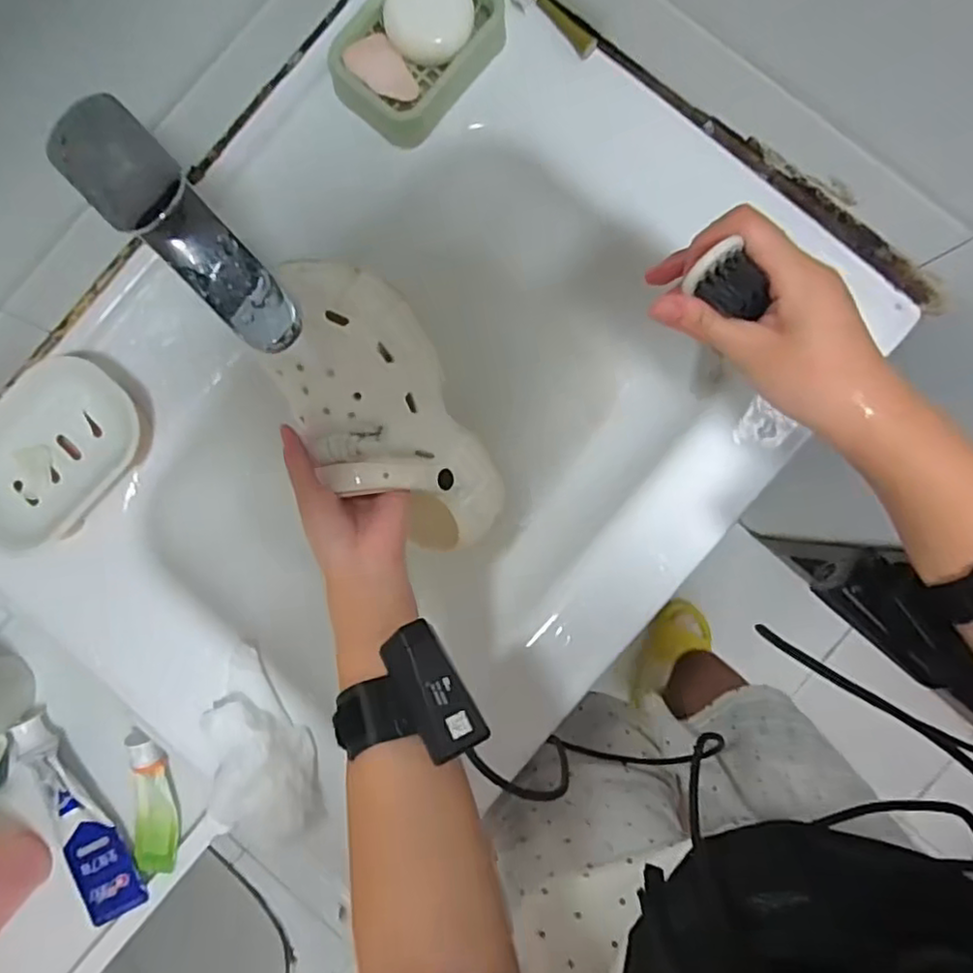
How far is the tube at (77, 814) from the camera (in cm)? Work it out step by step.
Endpoints: (32, 709), (126, 915)
Actual span ≈ 20.1 cm
Apparent span = √((126 - 32)² + (915 - 709)²) = 226 px
Focal length ≈ 650 px
Distance = focal length · actual span / apparent span = 650 · 20.1 / 226 = 57.8 cm
